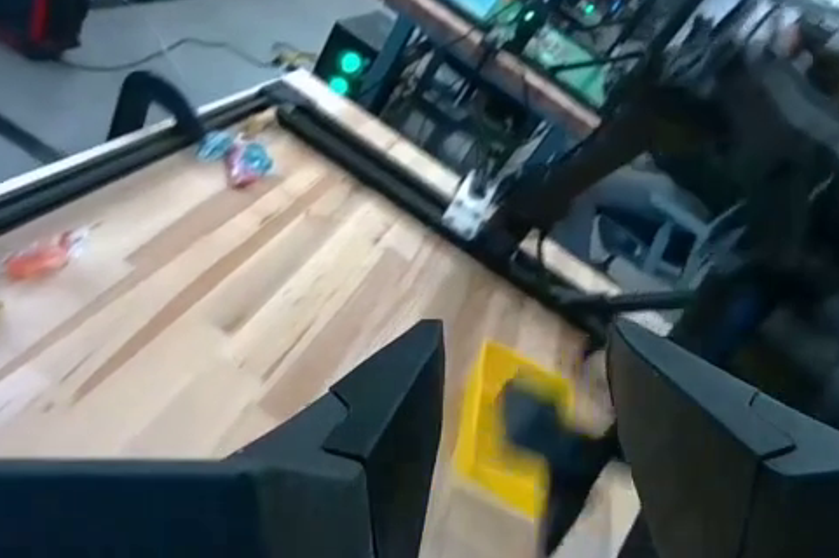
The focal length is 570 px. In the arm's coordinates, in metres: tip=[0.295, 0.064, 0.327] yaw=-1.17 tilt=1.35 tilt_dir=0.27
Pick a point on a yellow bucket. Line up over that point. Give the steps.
Yellow bucket: pixel (487, 471)
Where the gripper would land: below the image
Error right in the image ~ 0.161 m
Error up in the image ~ 0.200 m
Image right, in the arm's axes = (cos(yaw), sin(yaw)) = (cos(-1.17), sin(-1.17)) = (0.390, -0.921)
Image up, in the arm's axes = (-sin(yaw), cos(yaw)) = (0.921, 0.390)
Move = error right * image right + error up * image up = 0.161 * (0.390, -0.921) + 0.200 * (0.921, 0.390) = (0.247, -0.070) m
Goal = tip + move = (0.295, 0.064) + (0.247, -0.070) = (0.542, -0.006) m
Length of the move = sqrt(0.247**2 + (-0.070)**2) = 0.257 m
Lined up already (within 0.02 m)? 0.257 >= 0.02, so no
